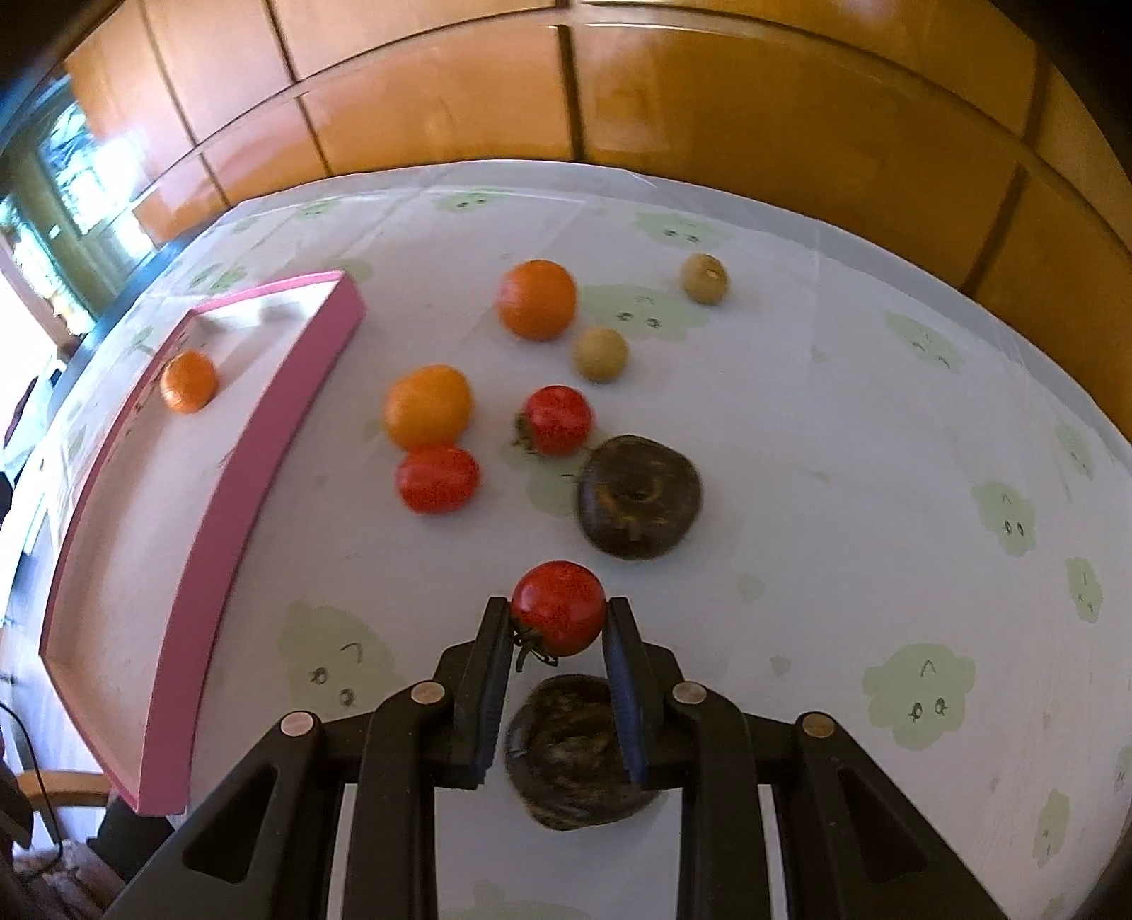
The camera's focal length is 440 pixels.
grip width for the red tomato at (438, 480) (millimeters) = 31
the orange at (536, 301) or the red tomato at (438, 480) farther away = orange
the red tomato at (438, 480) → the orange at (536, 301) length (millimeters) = 91
